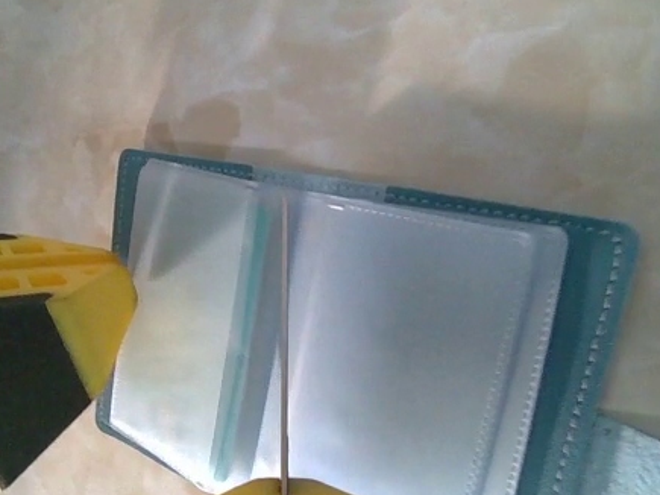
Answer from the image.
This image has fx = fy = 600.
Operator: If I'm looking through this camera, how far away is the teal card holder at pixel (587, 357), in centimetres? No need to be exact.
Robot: 13
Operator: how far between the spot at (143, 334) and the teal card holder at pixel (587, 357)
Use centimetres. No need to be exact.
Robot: 13
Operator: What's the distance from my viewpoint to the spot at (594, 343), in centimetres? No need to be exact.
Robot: 13
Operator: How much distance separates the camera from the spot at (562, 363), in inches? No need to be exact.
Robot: 5
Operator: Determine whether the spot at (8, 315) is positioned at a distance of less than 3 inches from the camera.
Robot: nope
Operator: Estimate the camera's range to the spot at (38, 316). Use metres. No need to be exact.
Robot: 0.15
